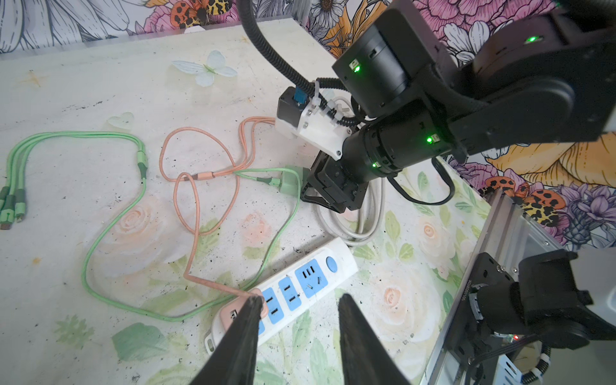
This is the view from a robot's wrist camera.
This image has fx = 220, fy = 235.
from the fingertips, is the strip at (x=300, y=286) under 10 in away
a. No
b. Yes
b
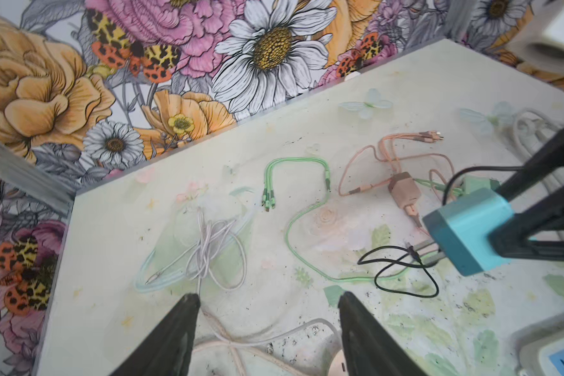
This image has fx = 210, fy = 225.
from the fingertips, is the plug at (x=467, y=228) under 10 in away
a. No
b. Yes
b
